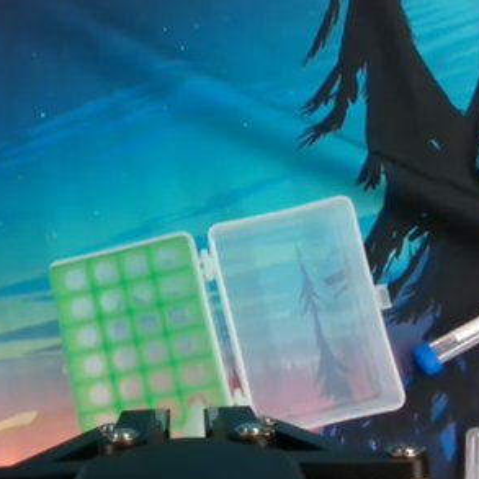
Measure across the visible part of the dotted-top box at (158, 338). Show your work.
Real size ~ 8.4 cm
Edges: (68, 359), (212, 326)
Size in the image = sqrt((212 - 68)**2 + (359 - 326)**2) = 148 px
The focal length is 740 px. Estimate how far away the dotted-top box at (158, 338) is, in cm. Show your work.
Depth = focal length * real size / size in the image = 740 * 8.4 / 148 = 42.0 cm
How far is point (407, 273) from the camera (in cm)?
54.2
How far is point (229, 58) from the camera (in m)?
0.57
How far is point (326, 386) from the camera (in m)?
0.54
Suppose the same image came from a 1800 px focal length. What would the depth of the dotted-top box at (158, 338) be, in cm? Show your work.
Depth = focal length * real size / size in the image = 1800 * 8.4 / 148 = 102.2 cm
